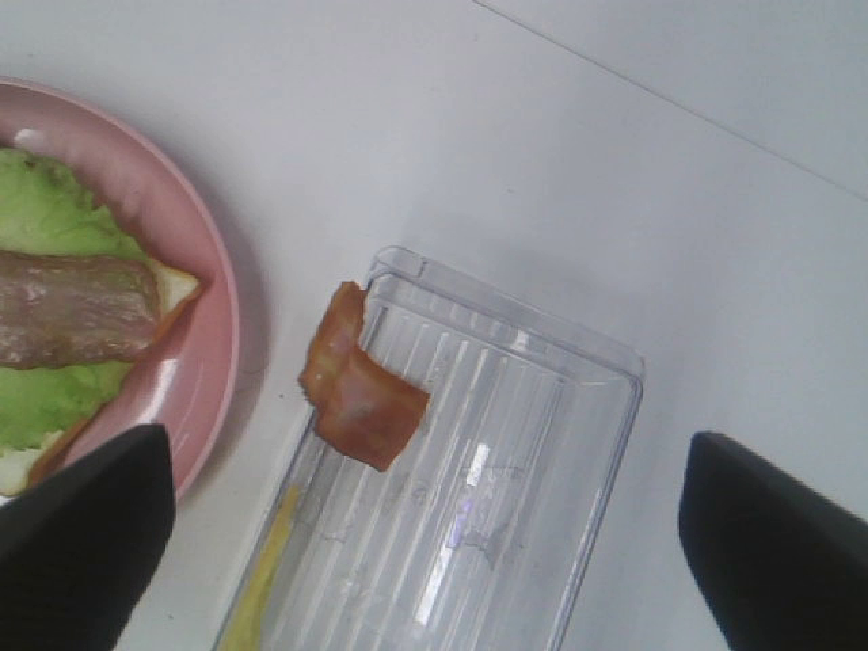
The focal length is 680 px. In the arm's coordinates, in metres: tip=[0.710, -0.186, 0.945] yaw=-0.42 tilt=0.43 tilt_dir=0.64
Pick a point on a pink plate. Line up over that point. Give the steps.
Pink plate: at (179, 387)
Spot straight below the gripper: (345, 383)
Gap right in the picture ≈ -0.065 m
Gap up in the picture ≈ -0.007 m
Picture right, in the arm's axes = (cos(yaw), sin(yaw)) = (cos(-0.42), sin(-0.42)) = (0.913, -0.408)
Picture up, in the arm's axes = (-sin(yaw), cos(yaw)) = (0.408, 0.913)
Move = gap right × picture right + gap up × picture up = -0.065 × (0.913, -0.408) + (-0.007) × (0.408, 0.913) = (-0.062, 0.020) m
Goal = tip + move = (0.710, -0.186) + (-0.062, 0.020) = (0.648, -0.166) m
Length of the move = √((-0.062)² + 0.020²) = 0.065 m
Lined up already (within 0.02 m)? 0.065 ≥ 0.02, so no
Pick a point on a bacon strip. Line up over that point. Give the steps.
Bacon strip: at (71, 308)
Spot straight below the gripper: (345, 383)
Gap right in the picture ≈ -0.102 m
Gap up in the picture ≈ 0.028 m
Picture right, in the arm's axes = (cos(yaw), sin(yaw)) = (cos(-0.42), sin(-0.42)) = (0.913, -0.408)
Picture up, in the arm's axes = (-sin(yaw), cos(yaw)) = (0.408, 0.913)
Move = gap right × picture right + gap up × picture up = -0.102 × (0.913, -0.408) + 0.028 × (0.408, 0.913) = (-0.082, 0.067) m
Goal = tip + move = (0.710, -0.186) + (-0.082, 0.067) = (0.628, -0.119) m
Length of the move = √((-0.082)² + 0.067²) = 0.106 m
Lined up already (within 0.02 m)? 0.106 ≥ 0.02, so no
